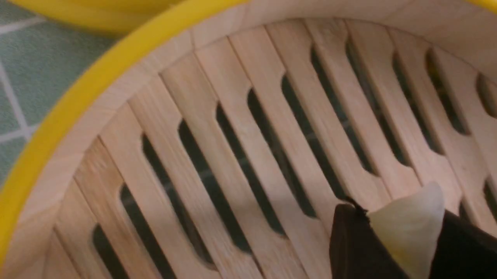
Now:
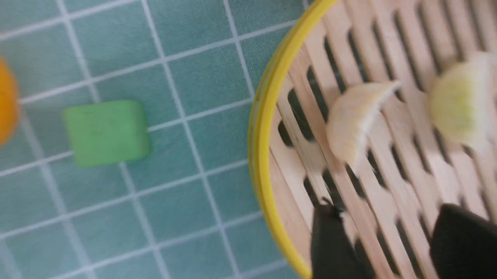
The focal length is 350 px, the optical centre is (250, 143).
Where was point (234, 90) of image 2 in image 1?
hidden
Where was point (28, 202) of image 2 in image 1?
out of view
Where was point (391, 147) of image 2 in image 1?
out of view
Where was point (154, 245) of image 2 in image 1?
out of view
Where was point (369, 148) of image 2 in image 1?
out of view
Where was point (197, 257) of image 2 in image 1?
out of view
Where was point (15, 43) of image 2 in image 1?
out of view
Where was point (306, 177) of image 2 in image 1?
out of view
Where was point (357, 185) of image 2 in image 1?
out of view
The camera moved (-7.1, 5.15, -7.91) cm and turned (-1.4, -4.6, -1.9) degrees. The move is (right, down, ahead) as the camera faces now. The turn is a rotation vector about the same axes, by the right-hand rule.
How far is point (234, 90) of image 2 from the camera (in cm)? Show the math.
In image 1: hidden, so can't triangulate
Depth: about 23.4 cm
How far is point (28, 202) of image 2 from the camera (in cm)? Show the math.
In image 1: out of view, so can't triangulate
Depth: about 23.6 cm
